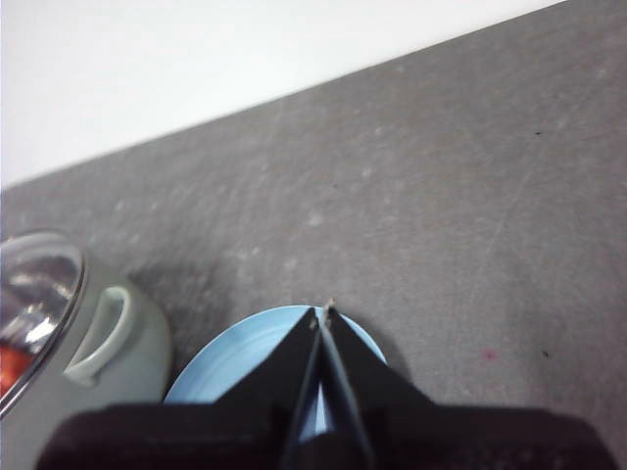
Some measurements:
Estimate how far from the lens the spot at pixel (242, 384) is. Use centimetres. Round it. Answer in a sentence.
Looking through the camera, the spot at pixel (242, 384) is about 9 centimetres away.

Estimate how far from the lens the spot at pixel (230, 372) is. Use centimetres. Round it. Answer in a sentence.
Looking through the camera, the spot at pixel (230, 372) is about 39 centimetres away.

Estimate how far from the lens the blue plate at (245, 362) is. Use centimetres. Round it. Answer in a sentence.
Looking through the camera, the blue plate at (245, 362) is about 40 centimetres away.

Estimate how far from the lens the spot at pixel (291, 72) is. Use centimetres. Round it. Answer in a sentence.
Looking through the camera, the spot at pixel (291, 72) is about 74 centimetres away.

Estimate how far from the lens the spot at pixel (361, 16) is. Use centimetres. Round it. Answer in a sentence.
Looking through the camera, the spot at pixel (361, 16) is about 67 centimetres away.

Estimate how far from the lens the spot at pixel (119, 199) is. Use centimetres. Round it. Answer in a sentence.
Looking through the camera, the spot at pixel (119, 199) is about 72 centimetres away.

